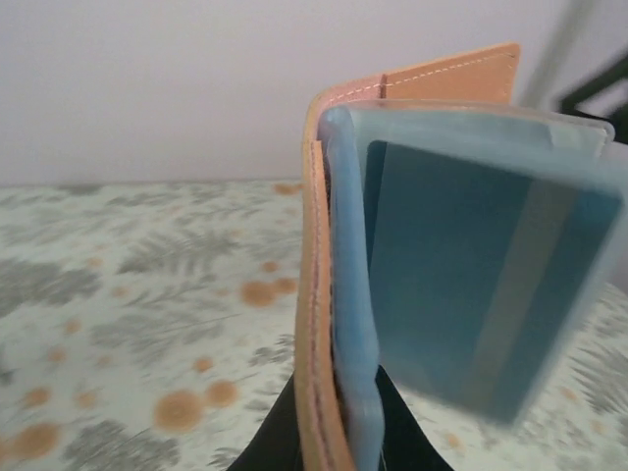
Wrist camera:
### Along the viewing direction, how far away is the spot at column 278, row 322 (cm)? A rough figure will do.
~49 cm

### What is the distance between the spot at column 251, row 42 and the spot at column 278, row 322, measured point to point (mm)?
~389 mm

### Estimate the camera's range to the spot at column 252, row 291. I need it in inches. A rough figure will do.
~21 in

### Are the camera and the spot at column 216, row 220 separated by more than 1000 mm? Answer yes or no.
no

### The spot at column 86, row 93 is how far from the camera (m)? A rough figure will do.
~0.55 m

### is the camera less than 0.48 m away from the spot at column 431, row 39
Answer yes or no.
no

